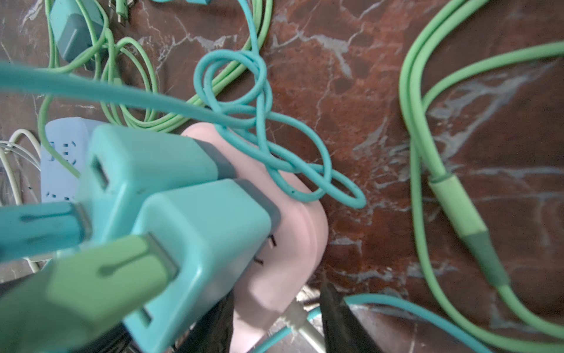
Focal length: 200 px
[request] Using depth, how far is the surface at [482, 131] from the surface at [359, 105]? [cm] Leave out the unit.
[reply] 4.8
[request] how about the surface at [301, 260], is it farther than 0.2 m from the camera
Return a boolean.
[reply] False
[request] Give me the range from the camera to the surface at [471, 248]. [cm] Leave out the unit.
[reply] 7.3
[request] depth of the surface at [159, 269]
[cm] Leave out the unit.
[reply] 4.6
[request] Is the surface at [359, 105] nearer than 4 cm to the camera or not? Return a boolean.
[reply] False
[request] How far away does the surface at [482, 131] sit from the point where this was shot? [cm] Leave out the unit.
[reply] 7.9
